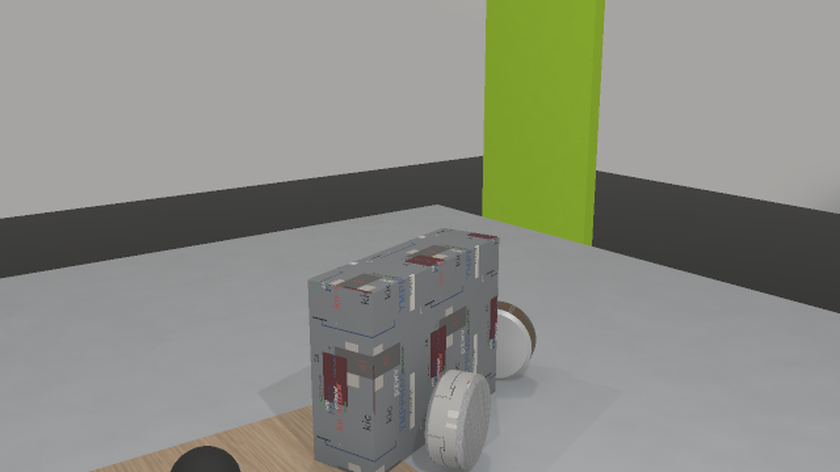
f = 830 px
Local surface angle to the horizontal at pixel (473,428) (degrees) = 90
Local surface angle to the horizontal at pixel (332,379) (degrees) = 90
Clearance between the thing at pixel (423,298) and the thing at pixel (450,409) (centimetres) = 2
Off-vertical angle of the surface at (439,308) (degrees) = 0
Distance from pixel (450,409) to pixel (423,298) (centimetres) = 10
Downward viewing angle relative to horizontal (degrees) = 15
